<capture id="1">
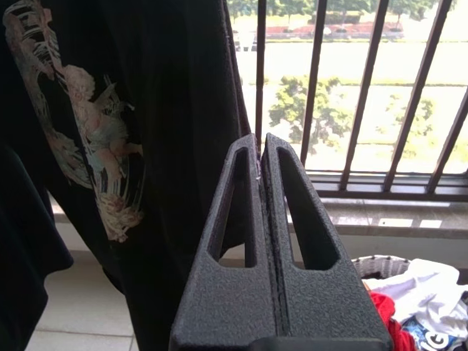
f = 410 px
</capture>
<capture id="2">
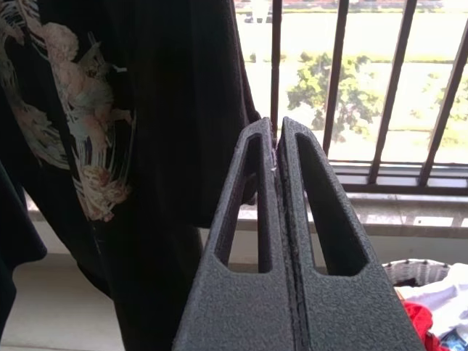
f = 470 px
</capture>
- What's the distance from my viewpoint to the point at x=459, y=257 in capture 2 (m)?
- 1.223 m
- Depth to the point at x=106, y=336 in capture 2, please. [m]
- 1.266 m
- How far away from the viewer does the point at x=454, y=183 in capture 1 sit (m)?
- 1.201 m
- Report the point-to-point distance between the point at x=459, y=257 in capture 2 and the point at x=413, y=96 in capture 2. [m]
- 0.462 m
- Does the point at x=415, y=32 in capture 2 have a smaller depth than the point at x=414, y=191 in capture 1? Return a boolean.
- true
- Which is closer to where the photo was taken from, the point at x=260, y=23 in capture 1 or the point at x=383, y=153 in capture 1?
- the point at x=260, y=23 in capture 1
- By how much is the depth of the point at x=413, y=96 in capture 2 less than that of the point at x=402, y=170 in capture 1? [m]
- 0.158 m
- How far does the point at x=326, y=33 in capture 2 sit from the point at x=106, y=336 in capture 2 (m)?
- 0.946 m
